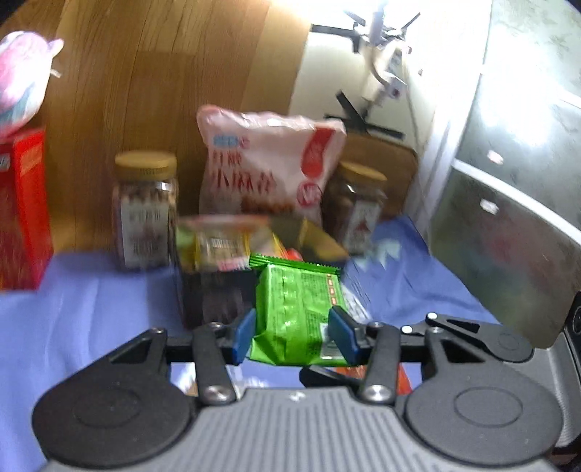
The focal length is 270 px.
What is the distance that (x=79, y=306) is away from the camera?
243mm

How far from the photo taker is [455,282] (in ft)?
1.702

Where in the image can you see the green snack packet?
(298,309)

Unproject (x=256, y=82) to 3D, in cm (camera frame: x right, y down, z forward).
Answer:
(-6.6, -26.8, 37.2)

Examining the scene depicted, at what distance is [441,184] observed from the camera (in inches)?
24.45

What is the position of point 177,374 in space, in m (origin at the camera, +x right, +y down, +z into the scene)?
(-0.115, 0.119, 0.221)

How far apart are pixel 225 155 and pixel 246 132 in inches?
1.73

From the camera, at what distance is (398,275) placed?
1.534ft

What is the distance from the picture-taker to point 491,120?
18.74 inches

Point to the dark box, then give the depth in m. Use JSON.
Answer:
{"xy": [215, 295], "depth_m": 0.269}

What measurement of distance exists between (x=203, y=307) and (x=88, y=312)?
0.490 feet

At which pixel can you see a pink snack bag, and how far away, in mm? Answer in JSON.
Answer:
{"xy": [269, 164], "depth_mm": 388}

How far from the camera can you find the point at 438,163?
0.618m

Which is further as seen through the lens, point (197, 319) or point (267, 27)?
point (267, 27)

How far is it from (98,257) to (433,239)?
752 millimetres

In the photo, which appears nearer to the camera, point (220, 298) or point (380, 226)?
point (220, 298)

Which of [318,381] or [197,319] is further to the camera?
[197,319]

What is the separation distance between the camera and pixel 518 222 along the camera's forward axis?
1.495ft

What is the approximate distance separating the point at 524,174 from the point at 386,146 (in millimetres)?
336

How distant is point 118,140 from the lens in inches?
12.50
